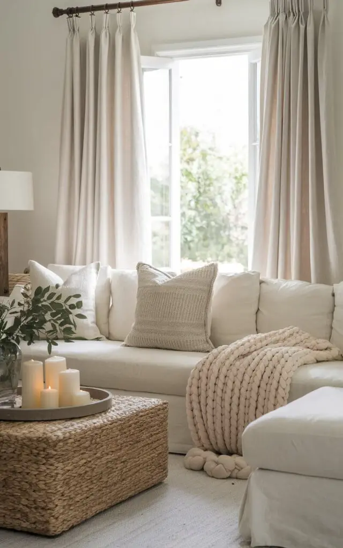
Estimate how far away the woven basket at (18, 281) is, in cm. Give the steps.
Edges: (10, 273), (10, 294)
Real size ~ 13.9 cm
Size in the image = 294 - 273 = 21 px
Focal length ~ 710 px
Depth = focal length * real size / size in the image = 710 * 13.9 / 21 = 470.0 cm
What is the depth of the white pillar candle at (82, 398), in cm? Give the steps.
Edges: (72, 398), (90, 398)
Real size ~ 6.5 cm
Size in the image = 90 - 72 = 18 px
Depth = focal length * real size / size in the image = 710 * 6.5 / 18 = 256.4 cm
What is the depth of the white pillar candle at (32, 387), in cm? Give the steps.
Edges: (32, 359), (32, 409)
Real size ~ 17.7 cm
Size in the image = 409 - 359 = 50 px
Depth = focal length * real size / size in the image = 710 * 17.7 / 50 = 251.3 cm
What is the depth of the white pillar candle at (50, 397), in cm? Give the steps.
Edges: (49, 387), (49, 409)
Real size ~ 7.6 cm
Size in the image = 409 - 387 = 22 px
Depth = focal length * real size / size in the image = 710 * 7.6 / 22 = 245.3 cm
